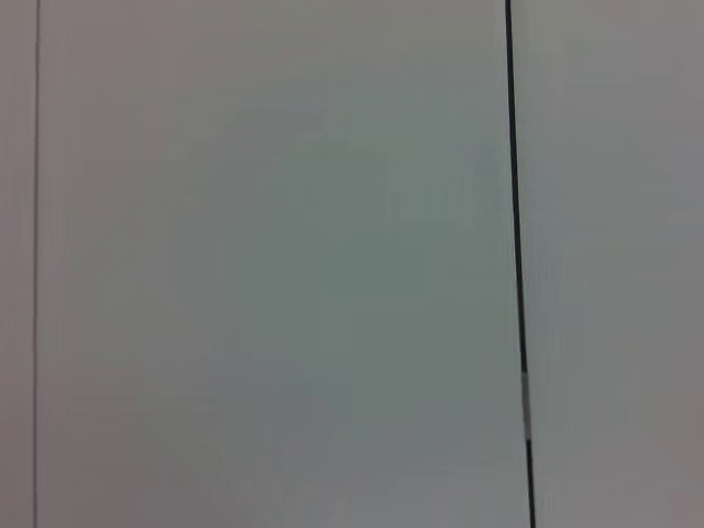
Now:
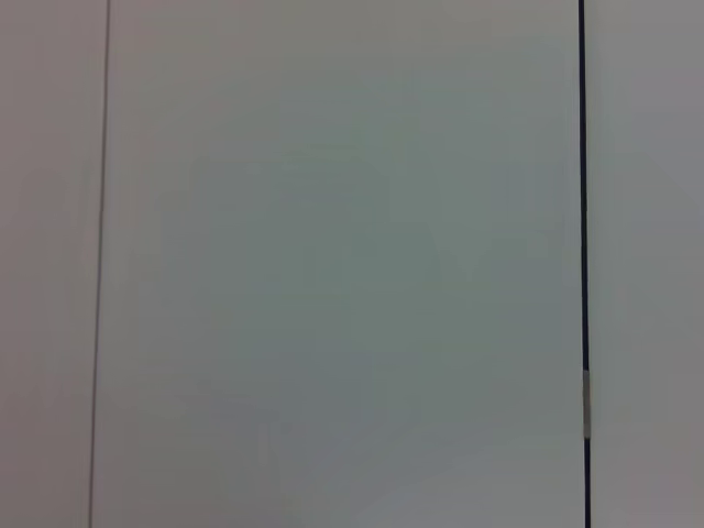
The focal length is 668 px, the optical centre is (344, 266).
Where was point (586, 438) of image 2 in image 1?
[527, 439]
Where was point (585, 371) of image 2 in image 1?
[523, 373]
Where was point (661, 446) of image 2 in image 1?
[598, 445]
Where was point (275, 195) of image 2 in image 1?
[214, 206]
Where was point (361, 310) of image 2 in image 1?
[303, 320]
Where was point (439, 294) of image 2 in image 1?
[380, 302]
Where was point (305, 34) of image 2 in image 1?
[240, 44]
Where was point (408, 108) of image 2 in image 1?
[345, 117]
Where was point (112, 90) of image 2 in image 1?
[45, 103]
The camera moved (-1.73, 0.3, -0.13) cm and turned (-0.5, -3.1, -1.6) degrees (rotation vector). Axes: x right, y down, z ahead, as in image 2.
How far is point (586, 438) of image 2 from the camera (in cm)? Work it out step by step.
Same point in image 1: (527, 439)
Lens distortion: small
Without the rotation = (527, 439) rotated by (0.5, 3.1, 1.6) degrees = (561, 441)
Disparity in x = 561 - 586 = -25 px
Pixels from centre = 561 - 344 = 217 px
Depth = (focal length * move right - pixels from centre * move ahead) / disparity = (668 * (-1.73) - 217 * (-0.13)) / (-25) = (-1155.64 - (-28.21)) / (-25) = -1127.43 / (-25) = 45.1 cm
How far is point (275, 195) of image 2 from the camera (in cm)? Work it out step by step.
Same point in image 1: (214, 206)
Lens distortion: small
Without the rotation = (214, 206) rotated by (0.5, 3.1, 1.6) degrees = (253, 198)
Disparity in x = 253 - 275 = -22 px
Pixels from centre = 253 - 344 = -91 px
Depth = (focal length * move right - pixels from centre * move ahead) / disparity = (668 * (-1.73) - (-91) * (-0.13)) / (-22) = (-1155.64 - 11.83) / (-22) = -1167.47 / (-22) = 53.1 cm
